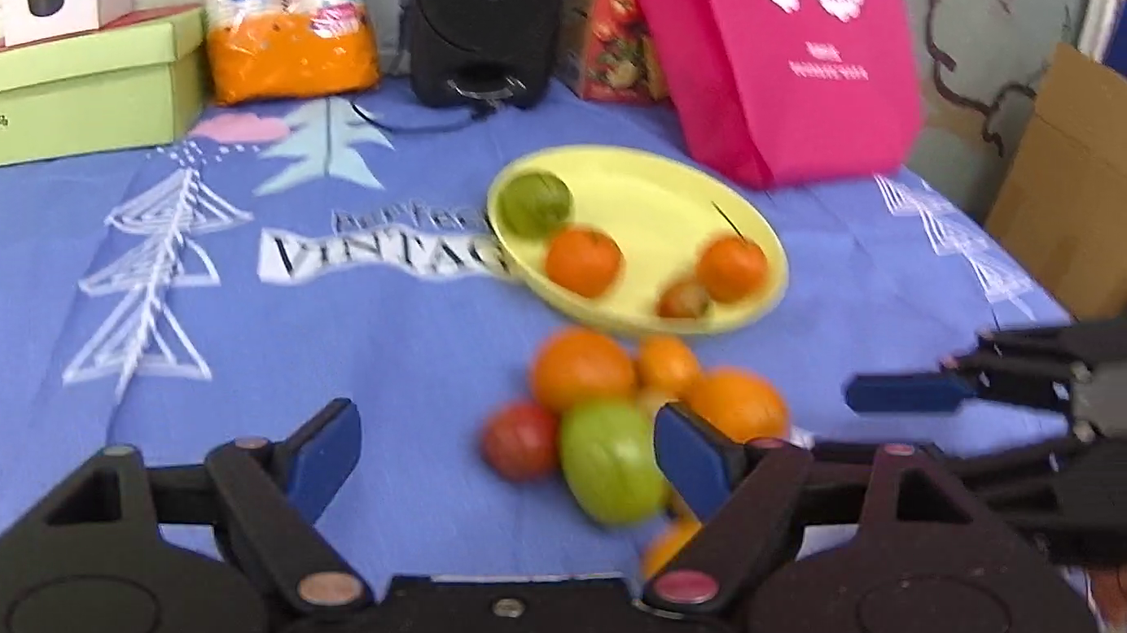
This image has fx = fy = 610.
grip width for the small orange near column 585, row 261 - 0.04m.
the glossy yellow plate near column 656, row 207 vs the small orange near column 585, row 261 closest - The small orange.
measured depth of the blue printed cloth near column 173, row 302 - 0.27m.
